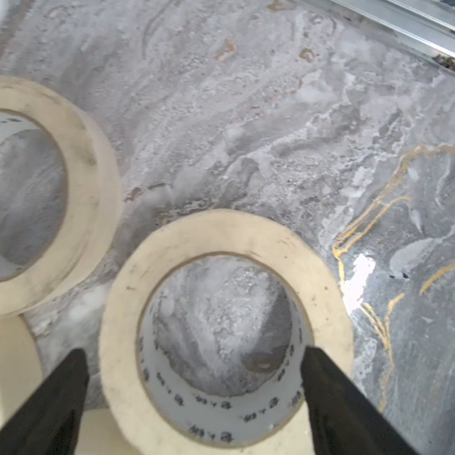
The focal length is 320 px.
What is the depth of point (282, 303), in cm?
17.9
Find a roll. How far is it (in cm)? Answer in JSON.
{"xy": [199, 432], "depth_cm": 15.0}
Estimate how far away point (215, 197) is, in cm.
18.6
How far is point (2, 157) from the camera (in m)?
0.197
